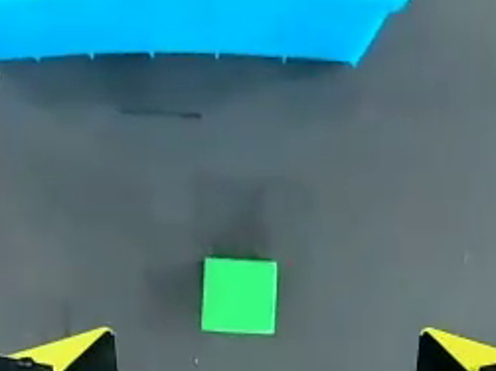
What width must the gripper clear to close on the green cube seen at (240, 287)?
1. 0.7 inches
2. 1.8 inches
3. 2.9 inches
4. 1.1 inches

4

How far is the green cube seen at (240, 287) from me, looking through this camera?
1. 4.0 inches
2. 6.3 inches

2

